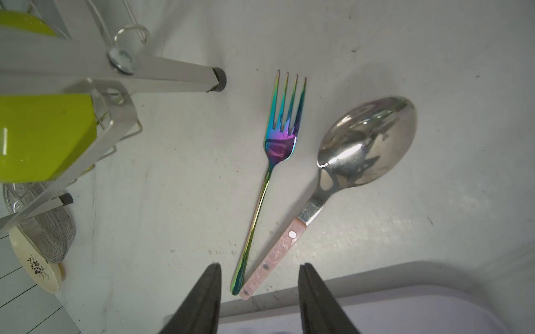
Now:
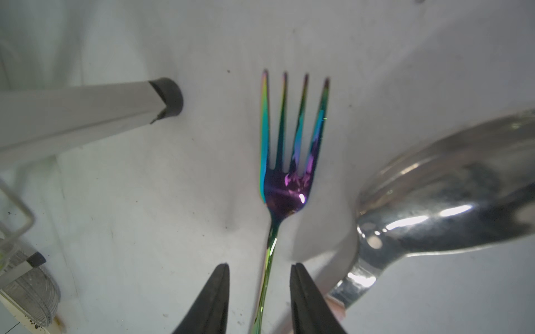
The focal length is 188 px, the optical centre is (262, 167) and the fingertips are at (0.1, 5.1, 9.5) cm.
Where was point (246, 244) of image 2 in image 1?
[249, 184]
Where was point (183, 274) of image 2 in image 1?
[196, 211]
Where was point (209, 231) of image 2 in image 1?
[225, 174]
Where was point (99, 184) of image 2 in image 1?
[149, 134]
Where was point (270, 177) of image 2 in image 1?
[272, 135]
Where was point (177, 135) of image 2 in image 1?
[217, 105]
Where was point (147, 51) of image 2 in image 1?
[210, 49]
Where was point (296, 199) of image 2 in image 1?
[285, 151]
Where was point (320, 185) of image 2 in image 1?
[300, 142]
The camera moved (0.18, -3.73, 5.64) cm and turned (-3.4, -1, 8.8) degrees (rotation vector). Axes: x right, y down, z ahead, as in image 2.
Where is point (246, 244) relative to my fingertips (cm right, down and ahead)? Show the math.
Same point in image 1: (249, 184)
Lens distortion: small
Without the rotation = (249, 184) rotated by (3.4, 1, -8.8) degrees = (254, 174)
Parallax in y = 174 − 244 = -70 px
Pixels from centre = 174 − 167 = 7 px
Depth = (focal length × move down − pixels from centre × move ahead) ÷ parallax = (188 × (-3.73) − 7 × 5.64) ÷ (-70) = (-701.24 − 39.48) ÷ (-70) = -740.72 ÷ (-70) = 10.6 cm
Right of the camera ≈ -0.9 cm
Down from the camera ≈ 4.1 cm
From the fingertips = (right, down, depth) − fingertips = (-0.9, 4.1, 10.6) − (0.1, 5.1, 9.5) = (-1.0, -1.0, 1.1) cm
Between the fingers? maybe
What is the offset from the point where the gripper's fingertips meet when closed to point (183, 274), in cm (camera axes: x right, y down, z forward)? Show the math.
Same point in image 1: (196, 211)
Lens distortion: small
Without the rotation = (196, 211) rotated by (3.4, 1, -8.8) degrees = (207, 208)
Parallax in y = 208 − 274 = -66 px
Pixels from centre = 208 − 167 = 41 px
Depth = (focal length × move down − pixels from centre × move ahead) ÷ parallax = (188 × (-3.73) − 41 × 5.64) ÷ (-66) = (-701.24 − 231.24) ÷ (-66) = -932.48 ÷ (-66) = 14.1 cm
Right of the camera ≈ -6.0 cm
Down from the camera ≈ 7.6 cm
From the fingertips = (right, down, depth) − fingertips = (-6.0, 7.6, 14.1) − (0.1, 5.1, 9.5) = (-6.1, 2.5, 4.6) cm
Between the fingers? no
